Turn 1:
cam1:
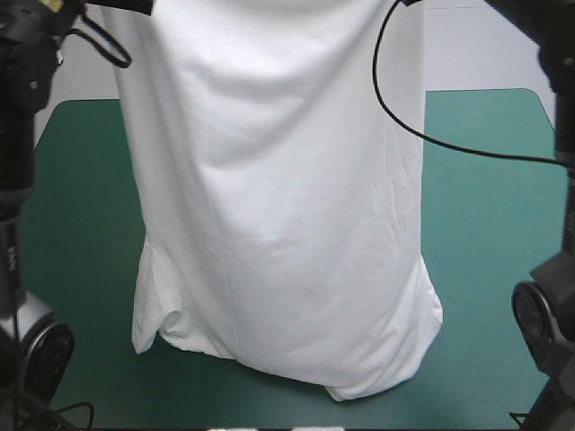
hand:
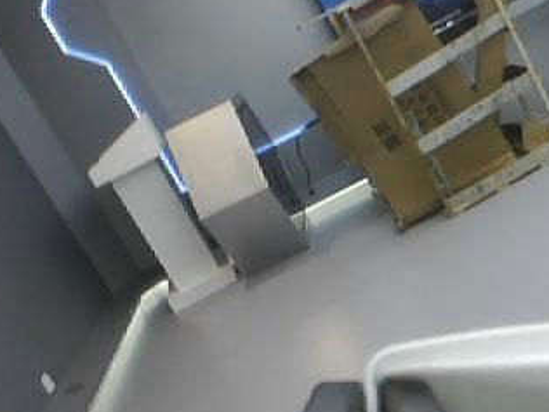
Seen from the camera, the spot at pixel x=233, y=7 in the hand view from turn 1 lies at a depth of five hundred thirty centimetres.
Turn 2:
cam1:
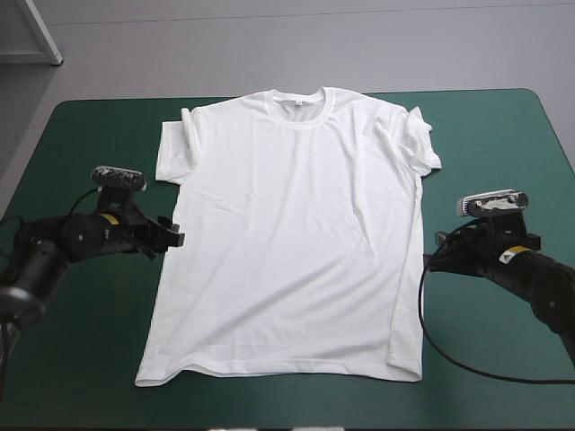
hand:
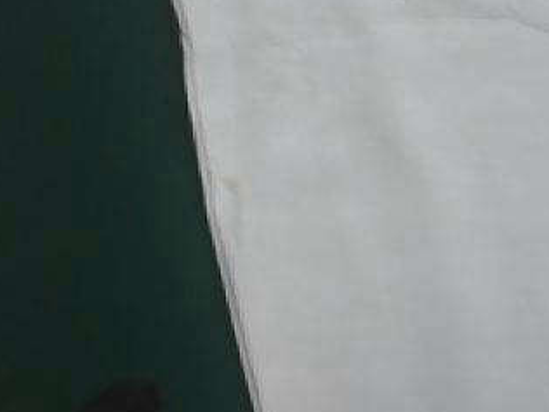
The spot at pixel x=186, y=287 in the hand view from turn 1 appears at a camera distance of five hundred fifty-one centimetres.
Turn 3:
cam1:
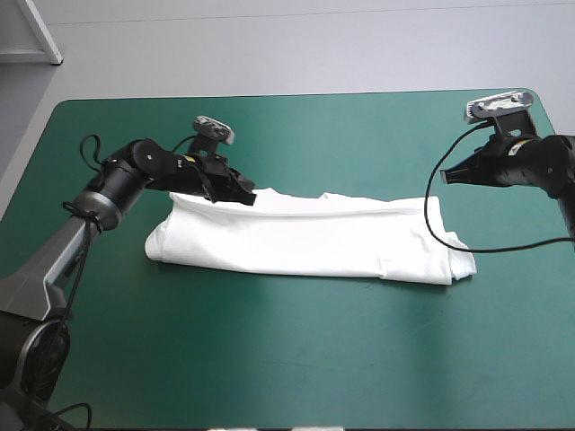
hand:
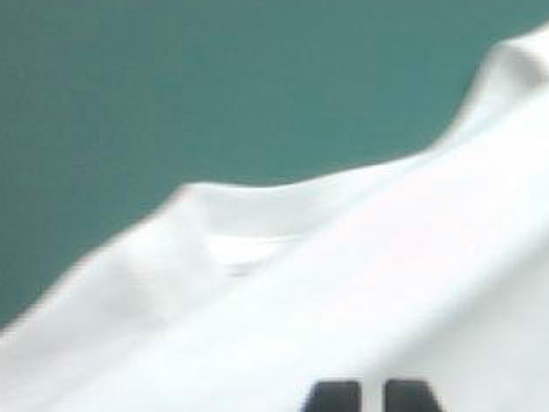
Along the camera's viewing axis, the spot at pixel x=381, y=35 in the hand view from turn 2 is twenty-eight centimetres out.
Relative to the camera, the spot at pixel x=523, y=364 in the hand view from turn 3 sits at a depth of twenty-six centimetres.
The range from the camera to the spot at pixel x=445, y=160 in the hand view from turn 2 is twenty-seven centimetres.
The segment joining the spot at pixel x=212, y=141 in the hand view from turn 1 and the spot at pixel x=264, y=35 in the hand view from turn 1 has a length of eighty centimetres.
